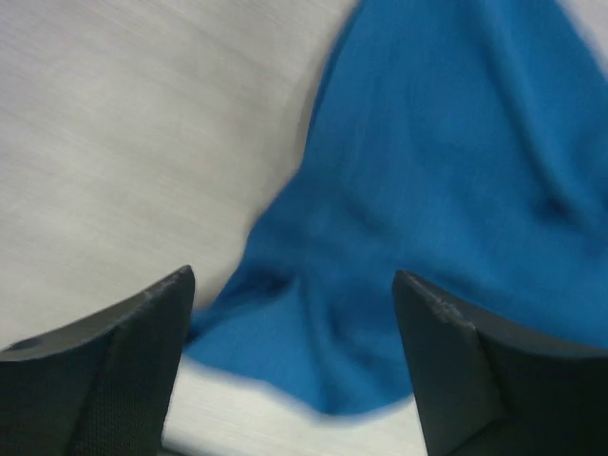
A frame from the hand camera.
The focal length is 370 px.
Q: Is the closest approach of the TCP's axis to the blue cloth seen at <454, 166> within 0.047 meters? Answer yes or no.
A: no
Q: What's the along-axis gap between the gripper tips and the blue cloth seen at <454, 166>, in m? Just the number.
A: 0.077
